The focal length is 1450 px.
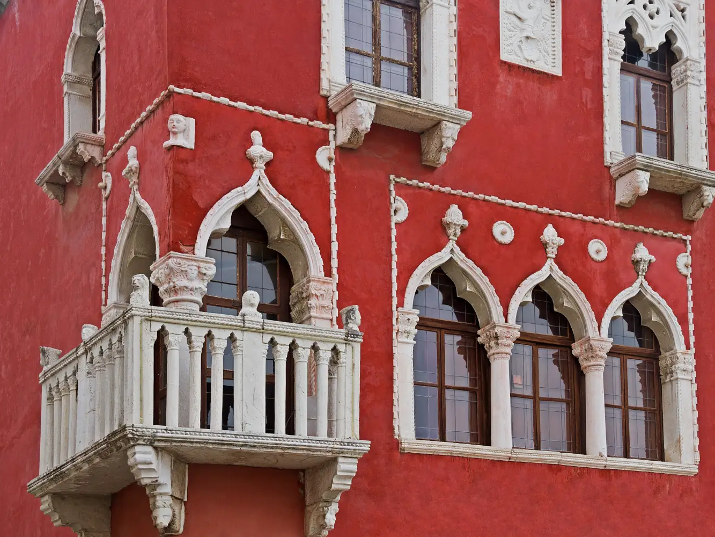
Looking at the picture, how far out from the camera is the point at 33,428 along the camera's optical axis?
14.5 metres

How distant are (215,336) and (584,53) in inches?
220

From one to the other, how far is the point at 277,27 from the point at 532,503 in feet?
16.2

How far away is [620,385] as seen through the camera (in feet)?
47.2

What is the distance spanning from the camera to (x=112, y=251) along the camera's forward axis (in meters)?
13.1

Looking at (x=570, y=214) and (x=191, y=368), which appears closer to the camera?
(x=191, y=368)

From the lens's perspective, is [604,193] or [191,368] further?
[604,193]

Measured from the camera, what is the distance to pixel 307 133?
42.5ft

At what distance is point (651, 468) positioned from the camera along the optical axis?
1411cm

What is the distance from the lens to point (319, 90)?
13.1m

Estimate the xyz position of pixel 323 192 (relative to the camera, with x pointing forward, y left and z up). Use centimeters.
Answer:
(1289, 30, 67)

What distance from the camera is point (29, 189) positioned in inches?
624

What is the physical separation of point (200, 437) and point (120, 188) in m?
3.02

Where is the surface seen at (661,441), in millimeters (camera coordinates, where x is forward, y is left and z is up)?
(14494, -3032, -1722)

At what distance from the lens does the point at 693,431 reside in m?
14.4

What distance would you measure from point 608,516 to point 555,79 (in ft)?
14.3

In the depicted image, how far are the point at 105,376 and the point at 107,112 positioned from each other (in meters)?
3.15

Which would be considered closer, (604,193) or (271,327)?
(271,327)

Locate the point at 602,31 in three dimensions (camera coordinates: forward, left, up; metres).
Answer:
(15.03, -2.54, 2.45)

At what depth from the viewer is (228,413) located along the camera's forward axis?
12.2m

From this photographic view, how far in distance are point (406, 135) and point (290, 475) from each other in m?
3.43
